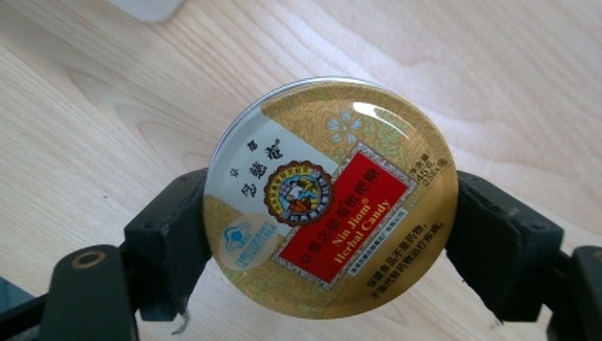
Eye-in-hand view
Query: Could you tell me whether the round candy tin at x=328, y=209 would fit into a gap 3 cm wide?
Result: No
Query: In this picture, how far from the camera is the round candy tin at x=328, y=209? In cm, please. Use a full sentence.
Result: The distance from the camera to the round candy tin at x=328, y=209 is 7.2 cm.
